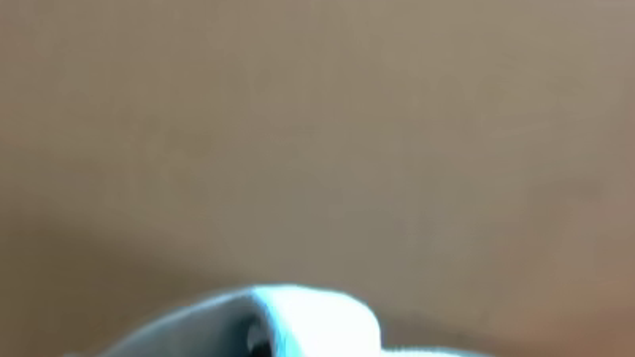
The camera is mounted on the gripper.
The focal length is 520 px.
The distance between the lens and point 359,248 is 46.9 cm.
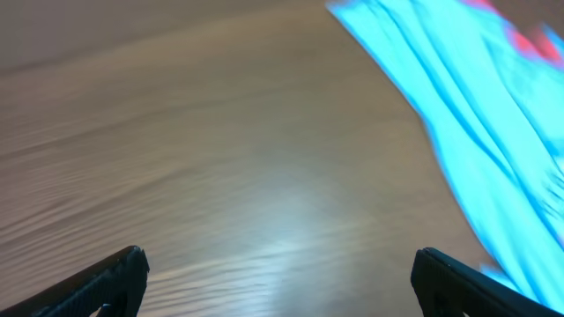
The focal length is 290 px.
The distance between the lens and point 72,225 is 33.8 cm.
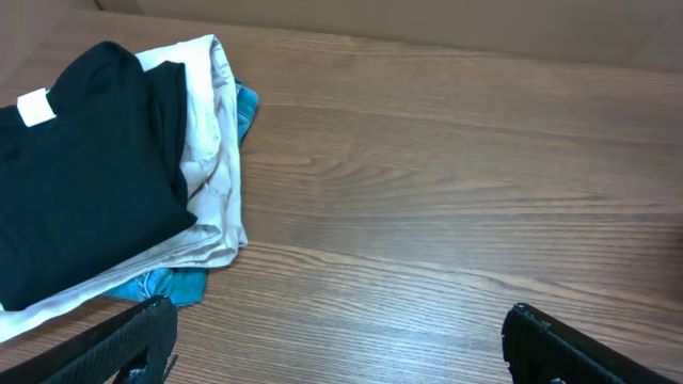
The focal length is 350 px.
The distance between the lens and point 109,363 is 6.9 cm.
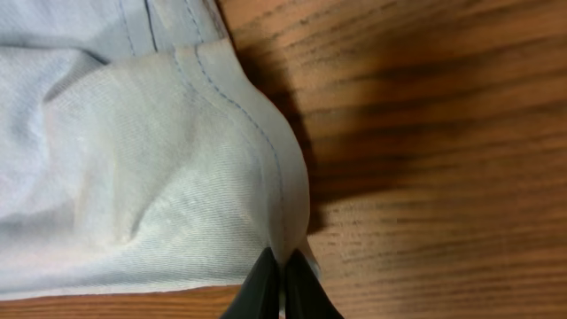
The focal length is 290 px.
The distance between the lens and point 37,19 is 10.2 cm.
